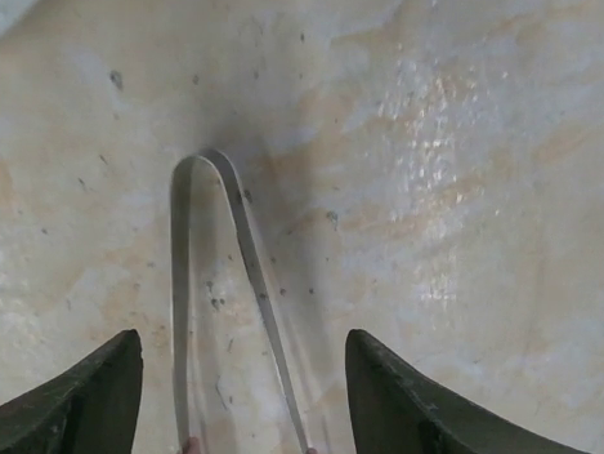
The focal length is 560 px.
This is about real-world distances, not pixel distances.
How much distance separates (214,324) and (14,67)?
110mm

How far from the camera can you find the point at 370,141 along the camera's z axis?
0.614ft

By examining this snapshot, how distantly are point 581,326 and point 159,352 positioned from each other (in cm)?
15.6

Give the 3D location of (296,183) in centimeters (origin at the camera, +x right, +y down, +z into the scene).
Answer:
(-0.2, -1.4, 19.0)

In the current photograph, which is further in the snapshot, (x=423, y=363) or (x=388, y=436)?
(x=423, y=363)

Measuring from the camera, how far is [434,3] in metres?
0.176

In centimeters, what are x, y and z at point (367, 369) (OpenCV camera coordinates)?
(1.4, 3.1, 12.1)

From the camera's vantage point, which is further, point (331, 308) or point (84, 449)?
point (331, 308)

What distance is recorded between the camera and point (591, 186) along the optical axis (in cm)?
19.3

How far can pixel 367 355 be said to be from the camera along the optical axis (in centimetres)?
12.3

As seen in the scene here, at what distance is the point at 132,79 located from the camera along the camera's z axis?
17.9 cm

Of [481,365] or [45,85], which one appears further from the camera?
[481,365]

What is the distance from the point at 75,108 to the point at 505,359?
0.177 m

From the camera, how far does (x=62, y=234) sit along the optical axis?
0.192 metres

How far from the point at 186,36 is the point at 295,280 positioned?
8.9cm

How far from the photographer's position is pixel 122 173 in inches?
7.37

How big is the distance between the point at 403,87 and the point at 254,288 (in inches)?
3.32

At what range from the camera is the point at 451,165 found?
7.48 inches

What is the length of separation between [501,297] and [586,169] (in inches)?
2.00

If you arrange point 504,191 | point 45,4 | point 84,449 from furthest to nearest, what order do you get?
point 504,191, point 45,4, point 84,449

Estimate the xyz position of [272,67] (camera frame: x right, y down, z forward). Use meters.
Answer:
(-0.010, -0.050, 0.180)

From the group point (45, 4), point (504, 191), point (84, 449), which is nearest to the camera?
point (84, 449)

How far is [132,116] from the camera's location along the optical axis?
18.2cm
